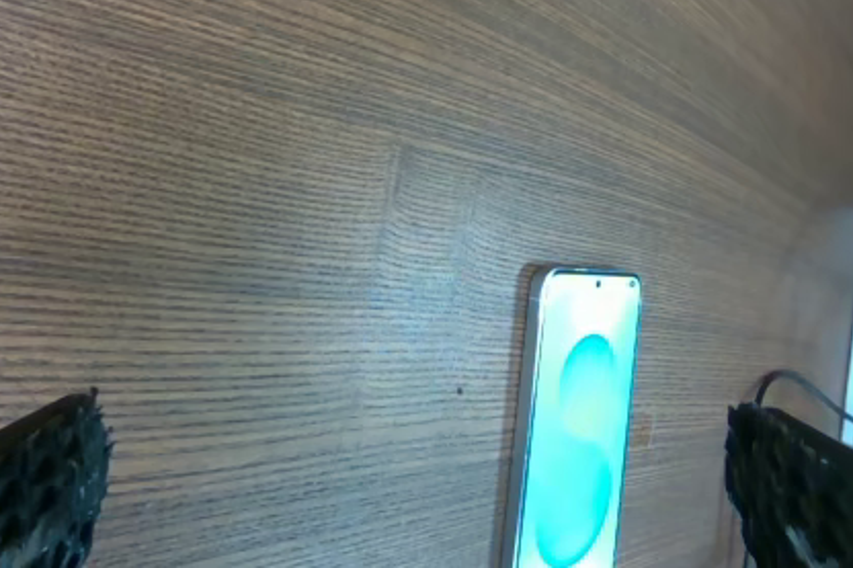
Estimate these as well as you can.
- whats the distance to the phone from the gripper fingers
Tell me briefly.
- I'd put it at 18.0 cm.
